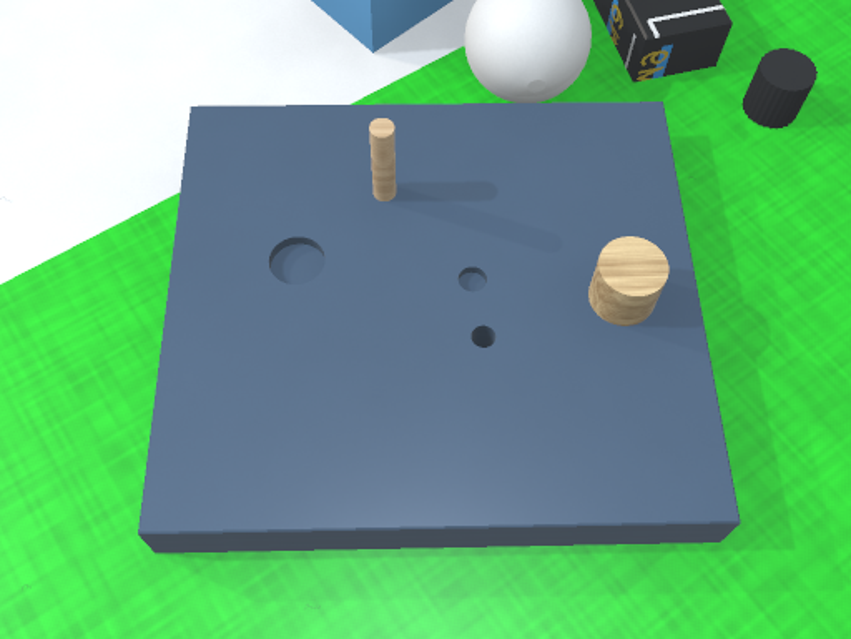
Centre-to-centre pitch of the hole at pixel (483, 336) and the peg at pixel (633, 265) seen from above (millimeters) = 42
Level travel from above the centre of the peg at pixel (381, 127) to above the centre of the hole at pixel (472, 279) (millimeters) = 40
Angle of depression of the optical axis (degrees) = 62
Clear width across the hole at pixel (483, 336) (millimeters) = 7
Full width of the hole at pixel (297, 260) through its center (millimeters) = 17
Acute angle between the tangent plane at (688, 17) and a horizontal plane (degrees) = 0
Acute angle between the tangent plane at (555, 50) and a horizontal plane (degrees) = 58
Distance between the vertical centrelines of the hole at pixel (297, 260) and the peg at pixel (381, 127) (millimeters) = 35
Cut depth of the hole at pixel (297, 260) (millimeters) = 4
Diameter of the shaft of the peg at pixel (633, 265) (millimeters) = 19
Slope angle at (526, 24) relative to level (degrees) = 33
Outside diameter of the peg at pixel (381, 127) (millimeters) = 7
